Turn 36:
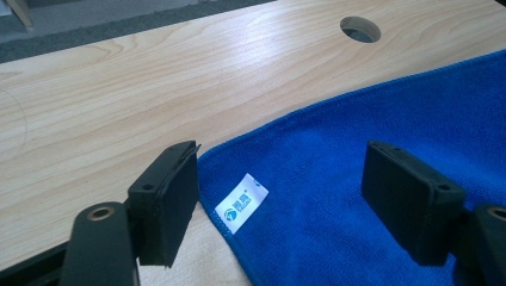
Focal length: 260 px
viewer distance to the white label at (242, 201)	17.5 centimetres.
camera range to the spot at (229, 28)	27.5 centimetres.
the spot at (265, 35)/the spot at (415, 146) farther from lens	The spot at (265, 35).
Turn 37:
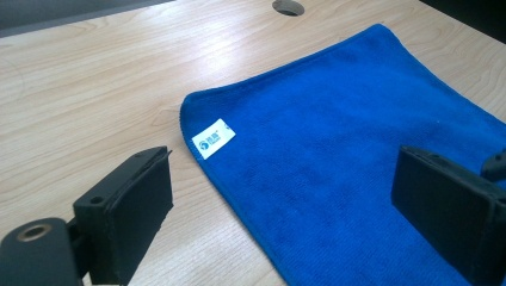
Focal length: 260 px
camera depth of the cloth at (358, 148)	23.6 centimetres.
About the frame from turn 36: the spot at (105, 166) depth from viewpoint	18.0 centimetres.
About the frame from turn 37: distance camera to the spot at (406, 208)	9.1 centimetres.
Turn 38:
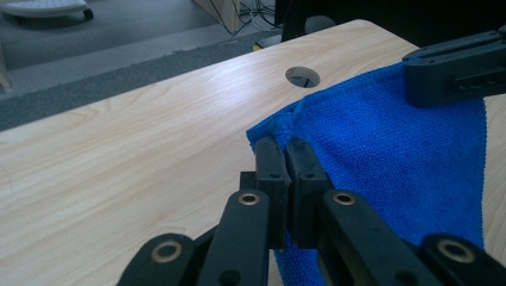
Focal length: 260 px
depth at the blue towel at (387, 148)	12.8 centimetres.
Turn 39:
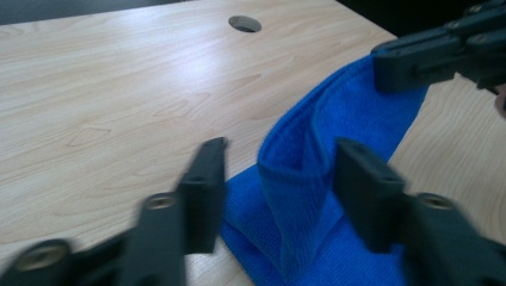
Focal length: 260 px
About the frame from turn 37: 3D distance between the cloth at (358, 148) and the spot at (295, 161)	6.4 centimetres.
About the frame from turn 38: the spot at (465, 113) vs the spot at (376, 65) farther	The spot at (376, 65).
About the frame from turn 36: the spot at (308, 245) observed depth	16.5 centimetres.
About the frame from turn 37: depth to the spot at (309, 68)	29.6 centimetres.
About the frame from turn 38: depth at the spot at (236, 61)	37.0 centimetres.
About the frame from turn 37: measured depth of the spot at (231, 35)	32.3 centimetres.
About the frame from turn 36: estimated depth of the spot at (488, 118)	22.7 centimetres.
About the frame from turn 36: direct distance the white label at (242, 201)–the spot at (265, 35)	18.6 centimetres.
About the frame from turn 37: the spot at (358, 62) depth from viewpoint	31.6 centimetres.
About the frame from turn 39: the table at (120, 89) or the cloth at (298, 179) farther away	The table.
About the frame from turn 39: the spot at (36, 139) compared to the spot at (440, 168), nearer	The spot at (36, 139).
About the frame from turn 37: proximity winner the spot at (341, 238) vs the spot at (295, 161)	The spot at (341, 238).
